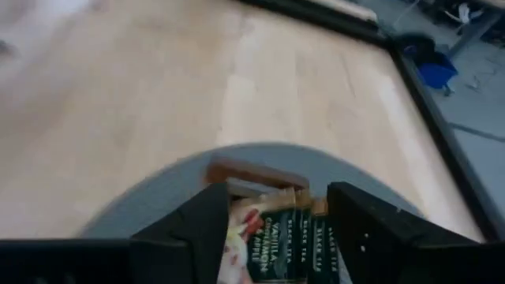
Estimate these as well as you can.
**How far away from the fingertips is the beige tea packet at [271, 236]?**
5.5 cm

